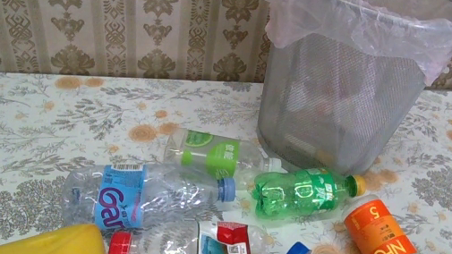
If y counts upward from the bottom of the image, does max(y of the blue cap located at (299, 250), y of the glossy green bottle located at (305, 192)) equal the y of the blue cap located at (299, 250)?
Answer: no
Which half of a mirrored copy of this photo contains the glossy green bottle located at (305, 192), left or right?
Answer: left
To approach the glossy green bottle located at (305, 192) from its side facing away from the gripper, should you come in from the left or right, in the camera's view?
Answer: right
